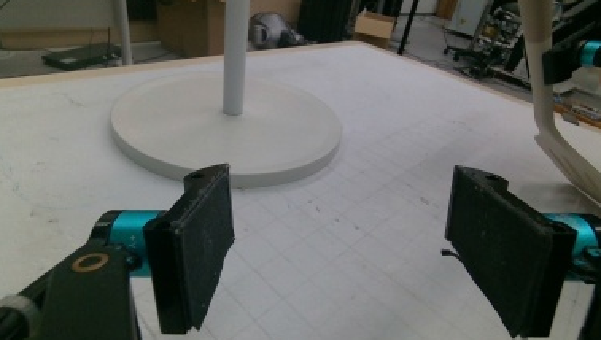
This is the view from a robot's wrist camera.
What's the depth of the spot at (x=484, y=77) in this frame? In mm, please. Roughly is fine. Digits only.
3159
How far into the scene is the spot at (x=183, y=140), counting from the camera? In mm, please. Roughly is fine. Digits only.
276
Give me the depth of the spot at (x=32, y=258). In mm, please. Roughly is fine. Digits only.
181
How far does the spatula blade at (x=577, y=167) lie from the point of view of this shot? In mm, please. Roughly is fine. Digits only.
289
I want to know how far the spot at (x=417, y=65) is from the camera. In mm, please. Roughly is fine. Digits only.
626
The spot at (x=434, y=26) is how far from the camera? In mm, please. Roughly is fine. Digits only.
4479
